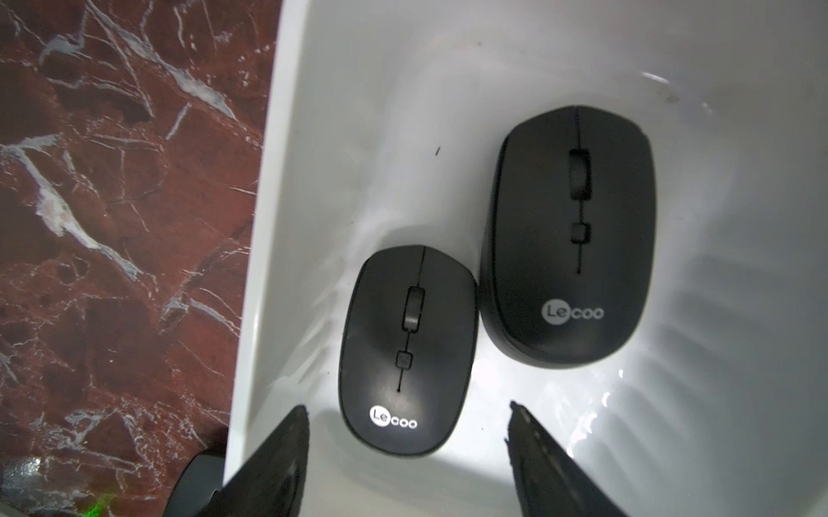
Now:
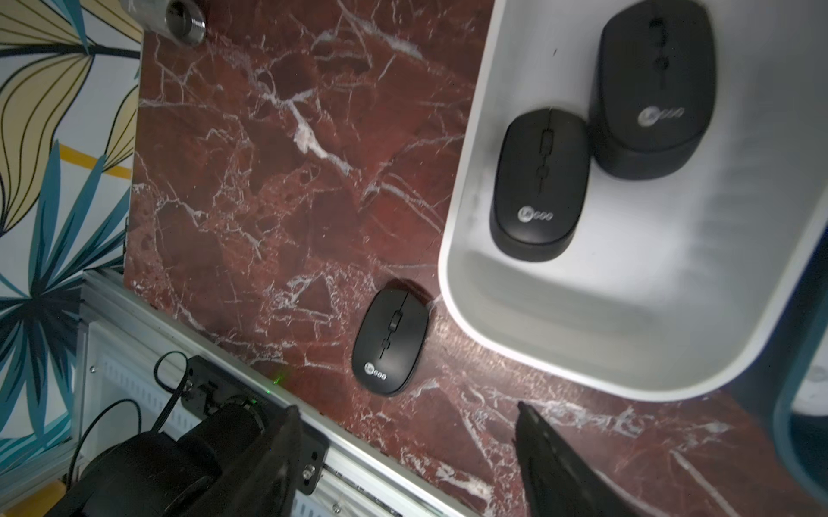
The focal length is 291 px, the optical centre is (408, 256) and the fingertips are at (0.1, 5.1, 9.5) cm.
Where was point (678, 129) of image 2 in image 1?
[595, 337]
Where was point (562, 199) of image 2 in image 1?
[430, 407]
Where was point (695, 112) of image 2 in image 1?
[619, 312]
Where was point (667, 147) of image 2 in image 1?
[579, 356]
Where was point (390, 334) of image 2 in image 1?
out of view
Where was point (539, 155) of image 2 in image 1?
[401, 330]
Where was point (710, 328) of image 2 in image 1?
out of view
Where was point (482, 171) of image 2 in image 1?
[331, 315]
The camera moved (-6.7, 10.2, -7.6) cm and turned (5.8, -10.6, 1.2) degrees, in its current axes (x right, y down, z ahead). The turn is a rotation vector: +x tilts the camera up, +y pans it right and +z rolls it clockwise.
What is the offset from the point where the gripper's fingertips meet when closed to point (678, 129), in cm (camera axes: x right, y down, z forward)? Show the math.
Same point in image 1: (595, 337)
Lens distortion: small
With the camera's turn undone = (595, 337) rotated by (-5.8, 10.6, -1.2) degrees = (695, 381)
Shift in y = 381 − 129 = 252 px
Pixels from centre = 381 − 256 = 125 px
Depth = (focal length × move down − pixels from centre × move ahead) / shift = (291 × 10.2 − 125 × (-7.6)) / 252 = (2968.2 − (-950)) / 252 = 3918.2 / 252 = 15.5 cm
Right of the camera ≈ 14.5 cm
Down from the camera ≈ -6.4 cm
Offset = (right, down, depth) − fingertips = (14.5, -6.4, 15.5) − (0.1, 5.1, 9.5) = (14.4, -11.5, 6.0) cm
Is that point where the fingertips would close? no
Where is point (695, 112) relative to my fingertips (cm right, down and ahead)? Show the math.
Same point in image 1: (619, 312)
Lens distortion: small
With the camera's turn undone = (619, 312) rotated by (-5.8, 10.6, -1.2) degrees = (725, 350)
Shift in y = 350 − 112 = 238 px
Pixels from centre = 350 − 256 = 94 px
Depth = (focal length × move down − pixels from centre × move ahead) / shift = (291 × 10.2 − 94 × (-7.6)) / 238 = (2968.2 − (-714.4)) / 238 = 3682.6 / 238 = 15.5 cm
Right of the camera ≈ 15.4 cm
Down from the camera ≈ -7.2 cm
Offset = (right, down, depth) − fingertips = (15.4, -7.2, 15.5) − (0.1, 5.1, 9.5) = (15.3, -12.3, 6.0) cm
Is that point where the fingertips would close? no
